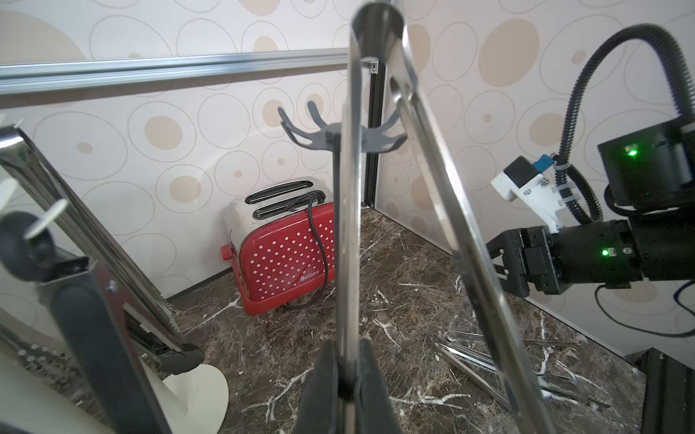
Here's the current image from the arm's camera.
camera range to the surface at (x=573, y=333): 0.48 m
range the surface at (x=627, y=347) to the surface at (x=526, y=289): 0.47 m
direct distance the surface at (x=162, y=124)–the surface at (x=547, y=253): 0.61 m
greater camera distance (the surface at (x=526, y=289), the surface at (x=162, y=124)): The surface at (x=162, y=124)
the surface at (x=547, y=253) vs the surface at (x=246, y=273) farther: The surface at (x=246, y=273)
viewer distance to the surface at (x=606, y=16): 0.37 m
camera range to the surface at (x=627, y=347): 0.48 m
